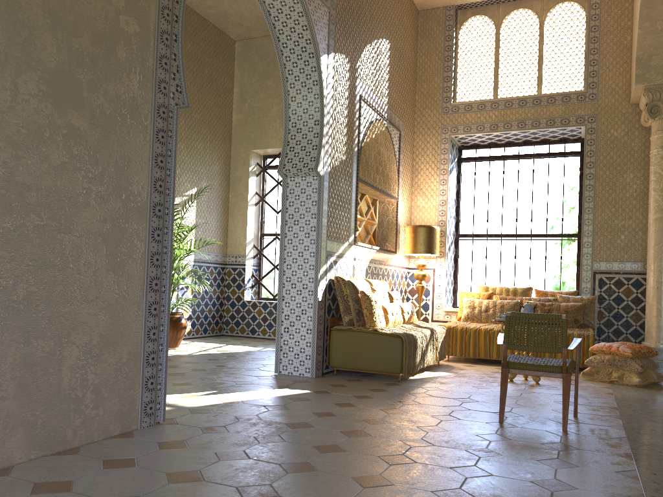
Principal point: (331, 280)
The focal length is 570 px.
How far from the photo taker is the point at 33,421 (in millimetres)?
4312

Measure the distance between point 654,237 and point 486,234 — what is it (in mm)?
3797

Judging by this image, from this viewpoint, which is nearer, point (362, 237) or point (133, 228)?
point (133, 228)

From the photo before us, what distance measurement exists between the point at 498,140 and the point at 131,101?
10045mm

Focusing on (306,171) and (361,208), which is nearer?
(306,171)

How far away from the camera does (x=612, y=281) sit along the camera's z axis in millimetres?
11643

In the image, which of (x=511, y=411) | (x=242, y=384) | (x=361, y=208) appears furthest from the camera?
(x=361, y=208)

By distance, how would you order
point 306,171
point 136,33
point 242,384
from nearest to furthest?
1. point 136,33
2. point 242,384
3. point 306,171

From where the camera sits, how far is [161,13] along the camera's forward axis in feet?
17.9

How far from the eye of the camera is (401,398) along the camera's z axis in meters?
7.37

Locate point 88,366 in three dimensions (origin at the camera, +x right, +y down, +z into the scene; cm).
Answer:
(-202, 72, 477)

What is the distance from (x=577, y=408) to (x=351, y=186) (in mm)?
5055

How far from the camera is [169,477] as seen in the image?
4047 mm

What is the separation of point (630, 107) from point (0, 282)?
11839 mm

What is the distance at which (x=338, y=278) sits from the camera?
9.30 metres

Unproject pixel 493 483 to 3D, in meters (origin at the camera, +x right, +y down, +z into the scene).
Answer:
(1.19, 1.49, 4.21)

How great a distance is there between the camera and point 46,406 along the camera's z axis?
4.41 m

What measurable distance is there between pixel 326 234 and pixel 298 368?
2142 millimetres

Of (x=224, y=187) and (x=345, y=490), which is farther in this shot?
(x=224, y=187)

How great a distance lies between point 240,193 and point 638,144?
9.41m

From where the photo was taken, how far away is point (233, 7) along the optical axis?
44.8 ft

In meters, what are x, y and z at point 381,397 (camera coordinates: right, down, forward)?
(0.65, 1.51, 7.44)

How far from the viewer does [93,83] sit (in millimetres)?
4734
